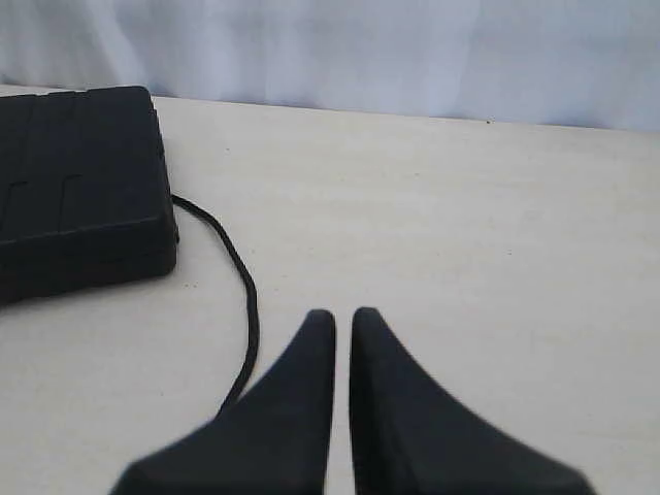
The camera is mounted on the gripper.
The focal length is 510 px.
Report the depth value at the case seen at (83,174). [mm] That's 408 mm.
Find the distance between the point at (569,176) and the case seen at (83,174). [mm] Looks like 497 mm.
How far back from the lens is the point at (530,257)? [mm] 454 mm from the camera.
